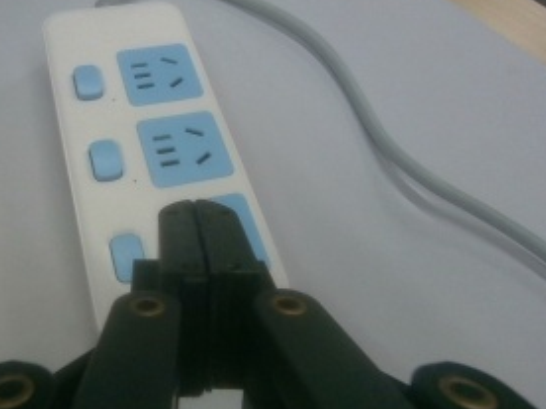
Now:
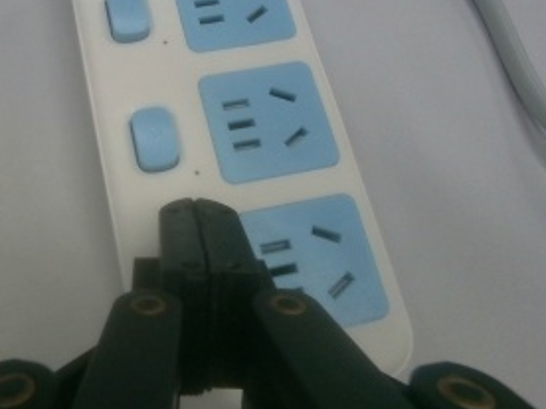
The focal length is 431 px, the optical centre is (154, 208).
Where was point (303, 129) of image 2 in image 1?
[208, 153]
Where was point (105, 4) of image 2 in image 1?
[73, 77]
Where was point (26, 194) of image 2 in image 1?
[12, 210]
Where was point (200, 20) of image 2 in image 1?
[138, 86]
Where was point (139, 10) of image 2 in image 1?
[96, 80]
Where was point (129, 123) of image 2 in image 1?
[88, 150]
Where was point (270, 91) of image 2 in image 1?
[185, 129]
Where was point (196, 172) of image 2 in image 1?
[135, 181]
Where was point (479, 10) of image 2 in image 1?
[342, 84]
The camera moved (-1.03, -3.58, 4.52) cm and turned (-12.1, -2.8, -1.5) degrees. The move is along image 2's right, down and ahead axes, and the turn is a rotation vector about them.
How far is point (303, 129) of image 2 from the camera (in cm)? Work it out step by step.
Match in image 1: (208, 153)
Lens distortion: small
Without the rotation = (208, 153) rotated by (12.1, 2.8, 1.5) degrees = (236, 57)
Shift in y = 57 - 129 = -72 px
Pixels from centre = 57 - 208 = -151 px
Depth = (focal length * move down - pixels from centre * move ahead) / shift = (431 * (-3.58) - (-151) * 4.52) / (-72) = (-1542.98 - (-682.52)) / (-72) = -860.46 / (-72) = 12.0 cm
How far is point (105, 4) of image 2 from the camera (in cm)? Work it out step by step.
Match in image 1: (73, 77)
Lens distortion: small
Without the rotation = (73, 77) rotated by (12.1, 2.8, 1.5) degrees = (93, -31)
Shift in y = -31 - 4 = -35 px
Pixels from centre = -31 - 208 = -239 px
Depth = (focal length * move down - pixels from centre * move ahead) / shift = (431 * (-3.58) - (-239) * 4.52) / (-35) = (-1542.98 - (-1080.28)) / (-35) = -462.7 / (-35) = 13.2 cm
